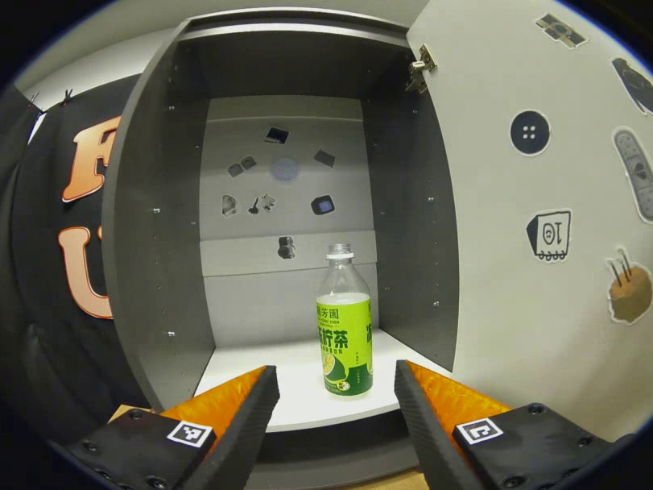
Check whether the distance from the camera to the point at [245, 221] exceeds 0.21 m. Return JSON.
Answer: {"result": true}
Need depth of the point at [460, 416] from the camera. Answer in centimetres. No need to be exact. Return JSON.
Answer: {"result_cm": 7}
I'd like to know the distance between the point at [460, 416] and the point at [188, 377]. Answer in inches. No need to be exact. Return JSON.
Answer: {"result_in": 13}
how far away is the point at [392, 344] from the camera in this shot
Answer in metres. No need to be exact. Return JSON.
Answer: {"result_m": 0.43}
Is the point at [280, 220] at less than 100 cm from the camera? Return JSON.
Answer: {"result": true}
